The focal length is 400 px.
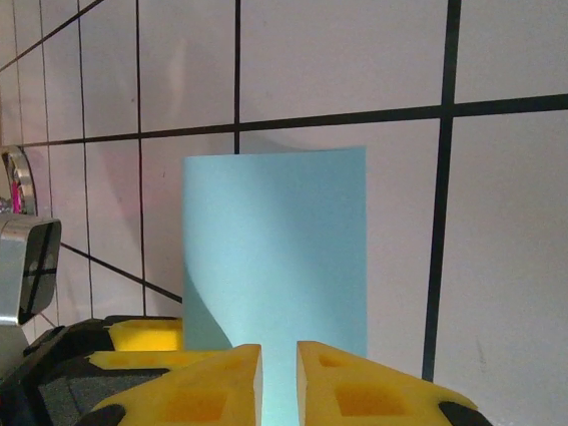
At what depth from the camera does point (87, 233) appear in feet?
1.105

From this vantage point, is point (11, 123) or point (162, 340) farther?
point (11, 123)

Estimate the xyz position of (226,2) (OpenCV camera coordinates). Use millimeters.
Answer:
(-27, -101, 189)

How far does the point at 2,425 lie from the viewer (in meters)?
0.140

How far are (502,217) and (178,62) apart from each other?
0.599 ft

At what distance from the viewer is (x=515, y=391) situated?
11.5cm

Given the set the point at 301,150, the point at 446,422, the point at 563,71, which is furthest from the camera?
the point at 301,150

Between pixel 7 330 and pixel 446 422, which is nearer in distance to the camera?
pixel 446 422

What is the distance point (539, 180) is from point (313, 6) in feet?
0.337

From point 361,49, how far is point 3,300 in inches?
6.55

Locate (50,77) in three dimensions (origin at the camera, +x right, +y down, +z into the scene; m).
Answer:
(-0.226, -0.131, 0.373)

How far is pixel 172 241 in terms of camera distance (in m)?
0.240

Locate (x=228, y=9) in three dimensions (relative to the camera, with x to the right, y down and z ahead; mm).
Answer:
(-26, -97, 188)

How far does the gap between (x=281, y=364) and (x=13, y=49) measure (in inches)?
19.78

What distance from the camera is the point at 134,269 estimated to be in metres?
0.279

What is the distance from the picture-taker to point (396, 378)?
7.1 cm

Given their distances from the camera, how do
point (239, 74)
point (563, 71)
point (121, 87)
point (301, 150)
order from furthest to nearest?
point (121, 87)
point (239, 74)
point (301, 150)
point (563, 71)

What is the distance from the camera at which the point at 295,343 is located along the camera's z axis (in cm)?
17.2

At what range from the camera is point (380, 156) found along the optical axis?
0.140 m

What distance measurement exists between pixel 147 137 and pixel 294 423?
0.610 feet

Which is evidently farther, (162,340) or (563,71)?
(162,340)

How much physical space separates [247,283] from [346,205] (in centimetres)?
6.3

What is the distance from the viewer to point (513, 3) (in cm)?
10.9
